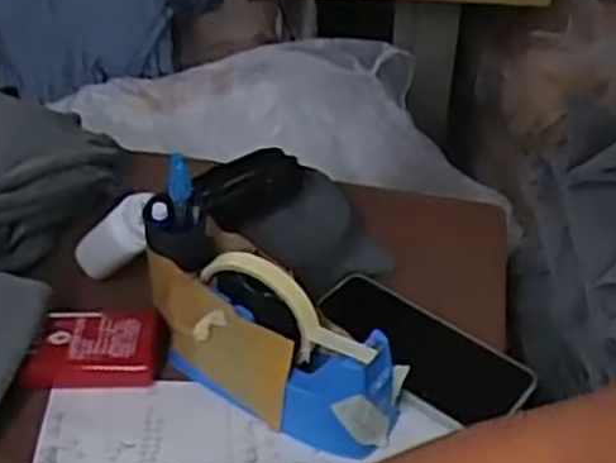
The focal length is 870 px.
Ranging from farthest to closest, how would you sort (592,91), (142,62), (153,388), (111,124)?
(142,62) → (592,91) → (111,124) → (153,388)

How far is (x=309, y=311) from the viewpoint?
0.557 m

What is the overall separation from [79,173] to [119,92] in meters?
0.298

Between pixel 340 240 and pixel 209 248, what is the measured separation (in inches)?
4.55

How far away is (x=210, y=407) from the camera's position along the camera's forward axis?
0.601 metres

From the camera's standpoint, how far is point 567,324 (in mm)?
688

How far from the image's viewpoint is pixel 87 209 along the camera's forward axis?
0.731 meters

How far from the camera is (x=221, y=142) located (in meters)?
0.906

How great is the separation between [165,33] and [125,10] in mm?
89

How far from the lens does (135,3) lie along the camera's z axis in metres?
1.775

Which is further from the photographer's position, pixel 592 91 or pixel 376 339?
pixel 592 91

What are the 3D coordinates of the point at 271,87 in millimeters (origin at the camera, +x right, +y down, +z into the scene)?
(-40, -157, 951)

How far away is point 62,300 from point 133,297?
5.7 cm

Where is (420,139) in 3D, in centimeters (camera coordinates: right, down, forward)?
(13.1, -10.7, 100.7)

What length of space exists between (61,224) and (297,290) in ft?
0.866

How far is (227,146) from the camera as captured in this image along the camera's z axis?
0.905 m

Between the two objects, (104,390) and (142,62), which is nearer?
(104,390)

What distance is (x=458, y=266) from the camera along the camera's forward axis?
2.398 feet

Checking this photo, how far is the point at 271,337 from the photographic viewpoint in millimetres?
554

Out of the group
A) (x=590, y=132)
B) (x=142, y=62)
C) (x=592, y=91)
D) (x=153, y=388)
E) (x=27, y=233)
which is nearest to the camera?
(x=153, y=388)

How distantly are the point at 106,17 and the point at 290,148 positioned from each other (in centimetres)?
105.4

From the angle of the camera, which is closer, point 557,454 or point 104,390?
point 557,454

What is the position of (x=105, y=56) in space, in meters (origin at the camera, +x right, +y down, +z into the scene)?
(-0.430, -0.373, 1.867)
